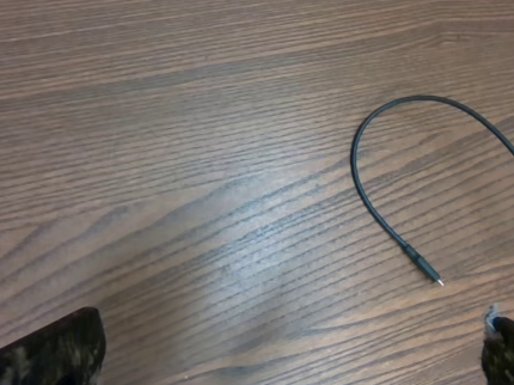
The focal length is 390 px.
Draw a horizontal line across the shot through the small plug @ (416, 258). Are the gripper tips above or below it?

below

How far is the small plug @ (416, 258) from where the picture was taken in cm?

31.0 centimetres

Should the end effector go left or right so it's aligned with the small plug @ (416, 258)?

right

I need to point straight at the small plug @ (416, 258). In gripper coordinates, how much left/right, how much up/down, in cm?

right by 9.3 centimetres, down by 10.9 centimetres

